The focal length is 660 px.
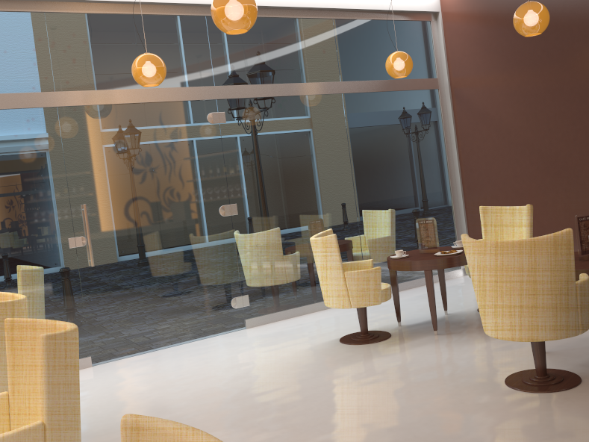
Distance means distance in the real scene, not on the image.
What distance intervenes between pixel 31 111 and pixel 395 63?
12.1 feet

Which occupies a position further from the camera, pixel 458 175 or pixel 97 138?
pixel 458 175

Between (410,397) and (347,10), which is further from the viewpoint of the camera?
(347,10)

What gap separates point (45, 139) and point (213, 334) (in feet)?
8.50

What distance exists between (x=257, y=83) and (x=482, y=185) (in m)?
3.19

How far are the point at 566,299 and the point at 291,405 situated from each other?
1.92 metres

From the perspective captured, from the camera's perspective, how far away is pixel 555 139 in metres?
7.31

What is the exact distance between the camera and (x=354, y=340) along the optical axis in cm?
606

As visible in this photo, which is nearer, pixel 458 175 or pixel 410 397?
pixel 410 397

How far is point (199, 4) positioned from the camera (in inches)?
273

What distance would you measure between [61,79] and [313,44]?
2.91 m

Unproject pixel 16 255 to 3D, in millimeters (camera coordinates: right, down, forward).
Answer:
(-2533, 314, 6105)

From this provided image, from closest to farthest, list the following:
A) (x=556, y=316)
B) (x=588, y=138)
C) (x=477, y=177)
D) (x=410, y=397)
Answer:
(x=556, y=316)
(x=410, y=397)
(x=588, y=138)
(x=477, y=177)

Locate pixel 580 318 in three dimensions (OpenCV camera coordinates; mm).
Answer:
(1751, 596, 4046)

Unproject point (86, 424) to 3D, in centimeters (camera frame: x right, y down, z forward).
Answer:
(-146, 142, 472)

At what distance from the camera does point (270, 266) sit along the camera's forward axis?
7384 millimetres

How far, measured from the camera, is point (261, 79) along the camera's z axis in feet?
24.2

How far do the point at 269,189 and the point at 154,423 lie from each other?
597 centimetres

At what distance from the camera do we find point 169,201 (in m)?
6.82

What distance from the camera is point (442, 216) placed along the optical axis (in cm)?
864

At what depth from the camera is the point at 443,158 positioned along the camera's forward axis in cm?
867

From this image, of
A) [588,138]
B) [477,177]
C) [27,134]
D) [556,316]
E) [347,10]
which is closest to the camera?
[556,316]

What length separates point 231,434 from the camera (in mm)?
4145
